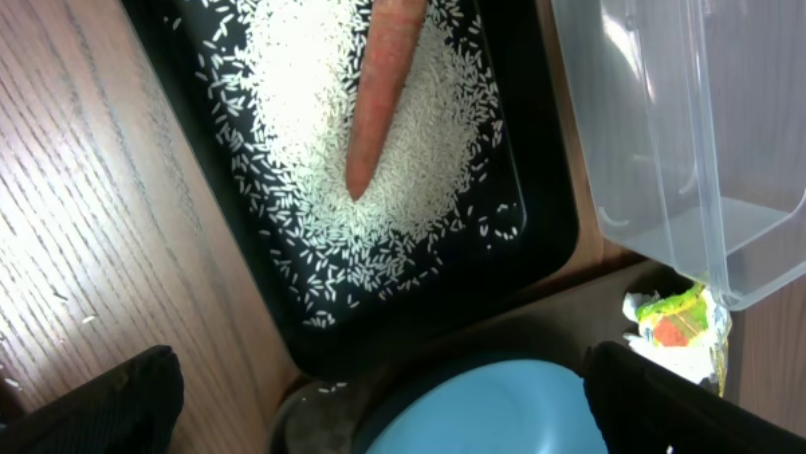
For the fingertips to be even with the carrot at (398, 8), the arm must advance 7in.
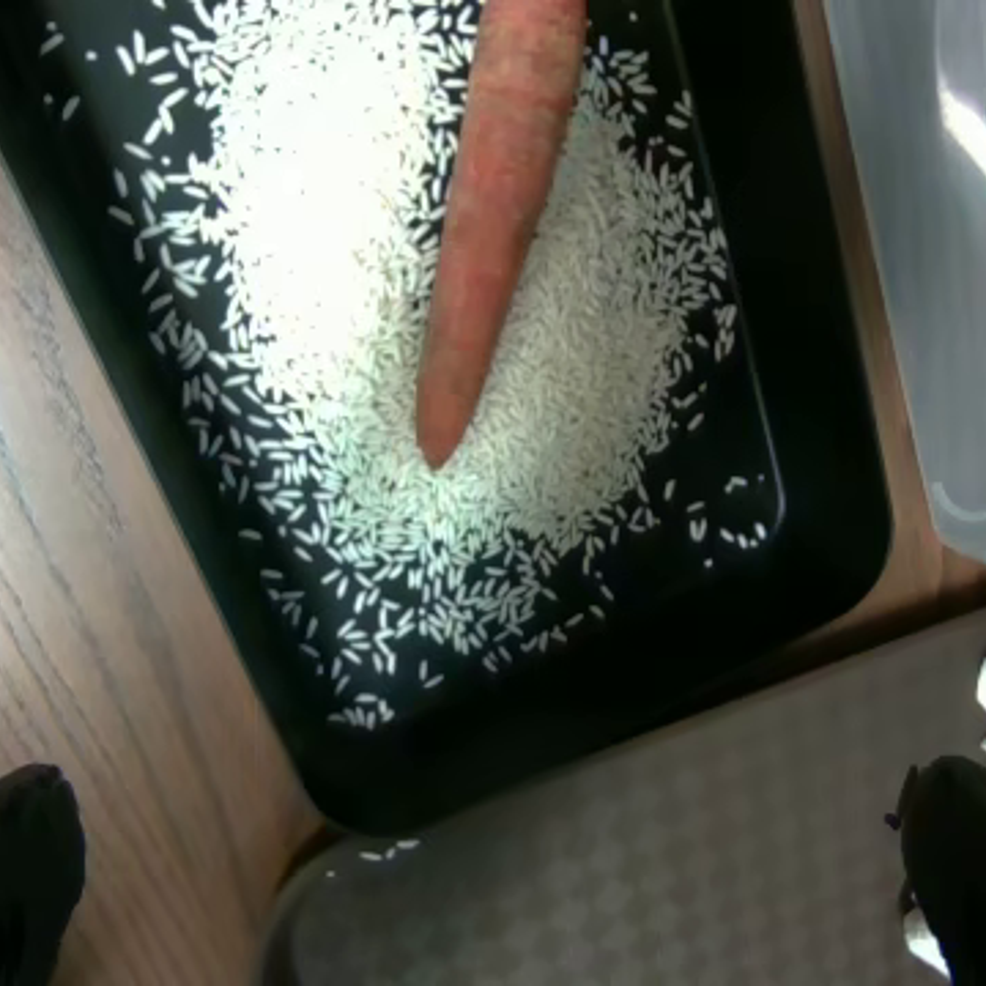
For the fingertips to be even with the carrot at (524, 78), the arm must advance 7in.
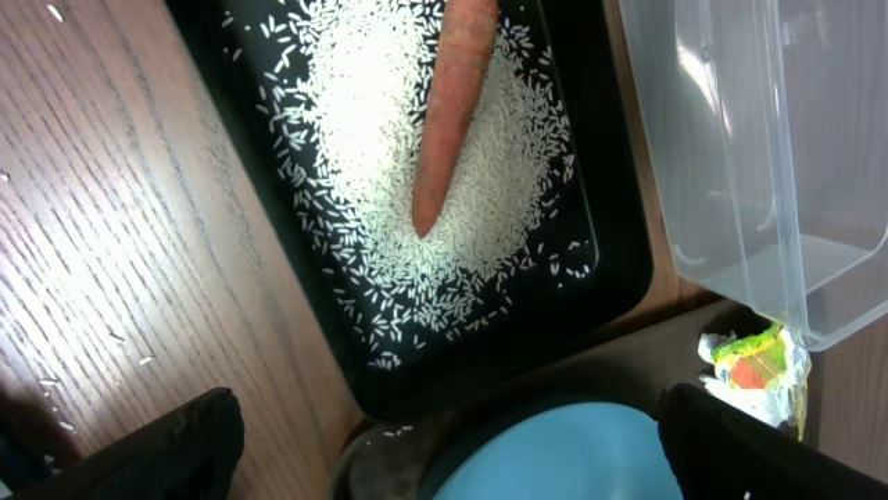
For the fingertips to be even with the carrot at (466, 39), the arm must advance 7in.
